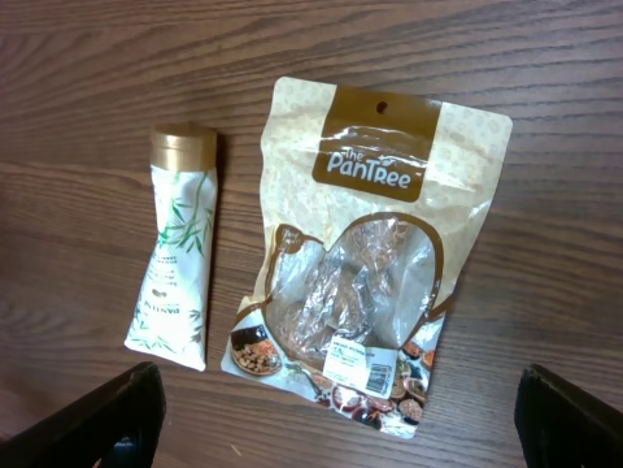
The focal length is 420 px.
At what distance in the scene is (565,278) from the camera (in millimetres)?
249

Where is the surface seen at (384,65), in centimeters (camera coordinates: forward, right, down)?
(27.5, 4.9, -11.1)

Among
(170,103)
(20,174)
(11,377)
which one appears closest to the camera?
(170,103)

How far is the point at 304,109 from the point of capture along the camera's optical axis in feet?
0.920

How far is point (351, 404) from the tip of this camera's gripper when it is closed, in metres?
0.232

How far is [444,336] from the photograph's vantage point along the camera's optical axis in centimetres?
28.9

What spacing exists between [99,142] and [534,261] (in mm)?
379

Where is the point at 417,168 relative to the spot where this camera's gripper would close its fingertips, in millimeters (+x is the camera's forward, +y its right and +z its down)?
(164, 60, -75)

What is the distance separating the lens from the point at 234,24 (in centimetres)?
31.8

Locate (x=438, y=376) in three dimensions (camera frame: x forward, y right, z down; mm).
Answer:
(297, 91, 102)

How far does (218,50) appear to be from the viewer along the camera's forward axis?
1.075 feet

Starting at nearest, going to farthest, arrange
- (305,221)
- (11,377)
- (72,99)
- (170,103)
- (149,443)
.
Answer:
(149,443)
(305,221)
(170,103)
(72,99)
(11,377)

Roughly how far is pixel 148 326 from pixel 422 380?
234mm

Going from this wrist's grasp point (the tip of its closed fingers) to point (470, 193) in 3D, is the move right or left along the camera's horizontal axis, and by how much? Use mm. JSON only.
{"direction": "right", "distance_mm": 93}

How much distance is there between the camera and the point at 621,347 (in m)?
0.242

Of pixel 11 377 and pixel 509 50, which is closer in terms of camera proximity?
pixel 509 50

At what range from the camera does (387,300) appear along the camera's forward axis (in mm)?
287

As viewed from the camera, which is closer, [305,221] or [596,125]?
[596,125]

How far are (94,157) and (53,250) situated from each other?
0.395 ft

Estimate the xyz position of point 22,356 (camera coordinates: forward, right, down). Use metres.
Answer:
(0.517, -0.341, 0.145)

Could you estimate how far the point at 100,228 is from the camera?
1.375ft

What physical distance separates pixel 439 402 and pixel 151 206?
291mm

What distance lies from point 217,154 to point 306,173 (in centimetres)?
10.2

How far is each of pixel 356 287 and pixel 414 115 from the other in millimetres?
119

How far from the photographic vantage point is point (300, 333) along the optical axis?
1.004ft

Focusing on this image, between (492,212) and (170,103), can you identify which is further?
(170,103)

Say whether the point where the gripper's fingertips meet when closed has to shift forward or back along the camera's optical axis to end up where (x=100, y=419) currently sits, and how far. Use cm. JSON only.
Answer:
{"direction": "back", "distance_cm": 2.1}
